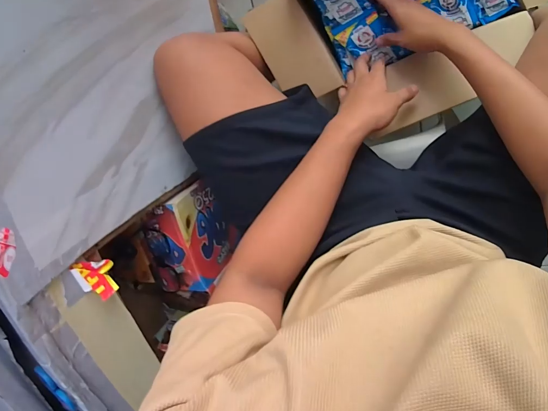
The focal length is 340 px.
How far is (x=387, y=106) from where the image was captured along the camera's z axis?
40.5 centimetres

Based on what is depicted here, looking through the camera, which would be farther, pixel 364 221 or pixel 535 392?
pixel 364 221

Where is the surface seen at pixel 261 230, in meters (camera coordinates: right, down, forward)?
(-0.015, 0.028, 0.387)

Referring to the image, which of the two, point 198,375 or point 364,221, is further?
point 364,221

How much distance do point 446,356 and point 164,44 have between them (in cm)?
51.1

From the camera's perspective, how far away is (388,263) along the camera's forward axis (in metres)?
0.309

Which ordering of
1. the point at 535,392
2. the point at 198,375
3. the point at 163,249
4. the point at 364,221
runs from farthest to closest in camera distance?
the point at 163,249
the point at 364,221
the point at 198,375
the point at 535,392

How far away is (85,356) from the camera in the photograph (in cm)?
32.0

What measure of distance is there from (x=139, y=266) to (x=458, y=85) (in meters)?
0.637

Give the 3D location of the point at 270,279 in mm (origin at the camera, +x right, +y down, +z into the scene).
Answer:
(-4, 84, 377)

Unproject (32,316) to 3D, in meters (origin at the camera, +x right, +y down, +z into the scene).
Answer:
(-0.247, 0.113, 0.264)

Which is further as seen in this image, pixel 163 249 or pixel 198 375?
pixel 163 249

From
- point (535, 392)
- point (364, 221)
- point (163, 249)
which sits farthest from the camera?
point (163, 249)

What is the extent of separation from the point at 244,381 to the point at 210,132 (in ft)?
1.076

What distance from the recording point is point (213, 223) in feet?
1.963

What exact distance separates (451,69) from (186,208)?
1.582 ft

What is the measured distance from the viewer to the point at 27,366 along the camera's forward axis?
0.282m

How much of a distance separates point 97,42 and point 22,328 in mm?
358

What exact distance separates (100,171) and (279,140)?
239 millimetres

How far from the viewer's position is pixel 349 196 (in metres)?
0.414

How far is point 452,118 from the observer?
0.497 m

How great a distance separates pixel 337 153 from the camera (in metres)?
0.393

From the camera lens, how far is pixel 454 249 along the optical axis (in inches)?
12.03
